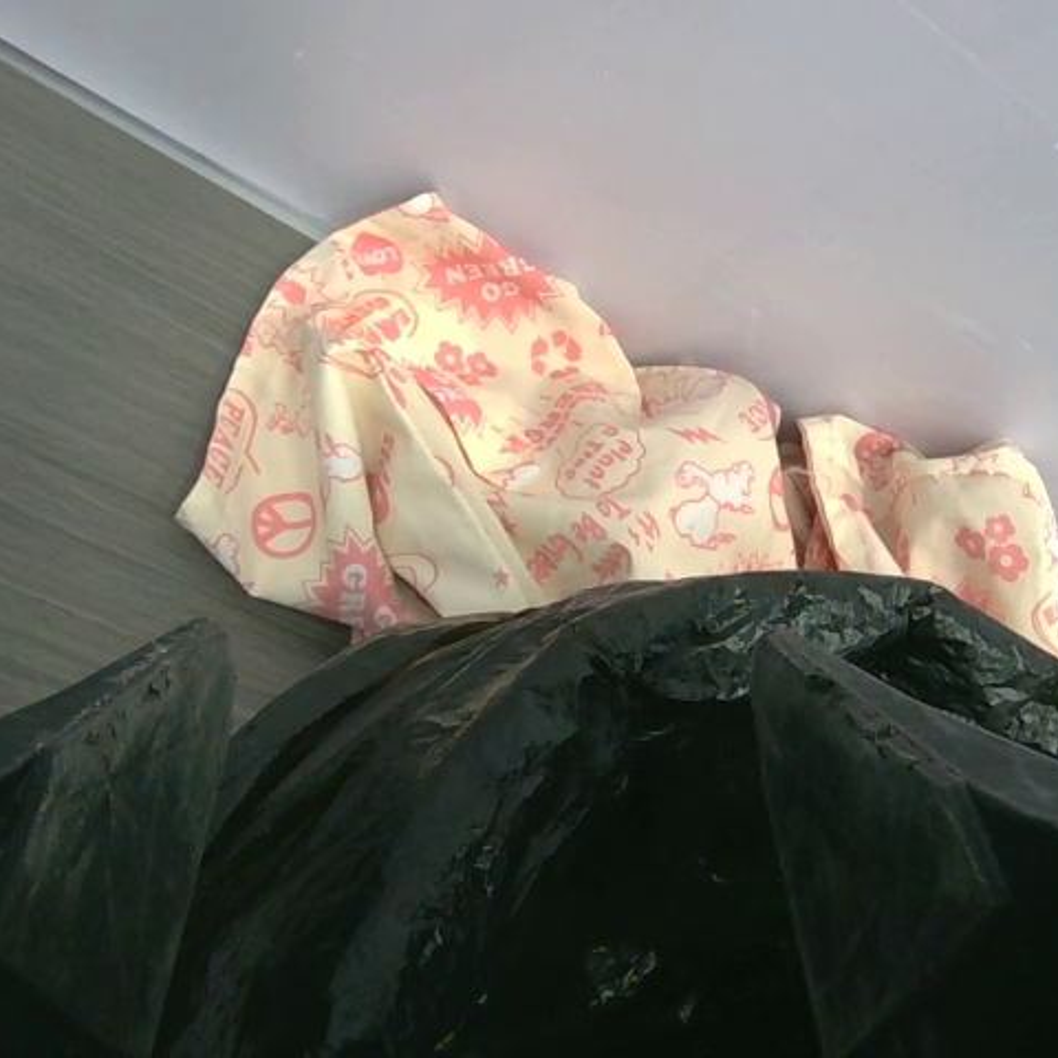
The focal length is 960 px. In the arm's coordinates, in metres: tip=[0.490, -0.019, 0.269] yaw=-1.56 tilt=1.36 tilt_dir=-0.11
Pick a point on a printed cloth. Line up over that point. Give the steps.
Printed cloth: at (448, 452)
Going straight down, the gripper lands at: (178, 844)
Offset right in the picture ≈ 0.074 m
Offset up in the picture ≈ 0.150 m
Picture right, in the arm's axes = (cos(yaw), sin(yaw)) = (cos(-1.56), sin(-1.56)) = (0.011, -1.000)
Picture up, in the arm's axes = (-sin(yaw), cos(yaw)) = (1.000, 0.011)
Move = offset right * picture right + offset up * picture up = 0.074 * (0.011, -1.000) + 0.150 * (1.000, 0.011) = (0.151, -0.072) m
New position = tip + move = (0.490, -0.019) + (0.151, -0.072) = (0.641, -0.091) m
Length of the move = sqrt(0.151^2 + (-0.072)^2) = 0.167 m
Lined up to begin with (within 0.02 m)? 0.167 >= 0.02, so no
